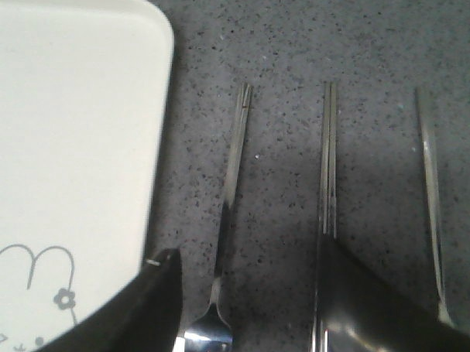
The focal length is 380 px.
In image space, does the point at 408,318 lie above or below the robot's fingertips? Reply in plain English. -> The point at 408,318 appears below the robot's fingertips in the shot.
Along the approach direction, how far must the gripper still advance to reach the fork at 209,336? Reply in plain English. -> To be level with the fork at 209,336, the gripper must still advance 6.0cm.
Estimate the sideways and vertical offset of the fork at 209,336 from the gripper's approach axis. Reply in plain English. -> Aligning the claw with the fork at 209,336 in the gripper's frame takes 2.2cm to the left and 8.1cm down.
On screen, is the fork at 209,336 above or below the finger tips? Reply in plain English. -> The fork at 209,336 appears below the finger tips in the 2D image.
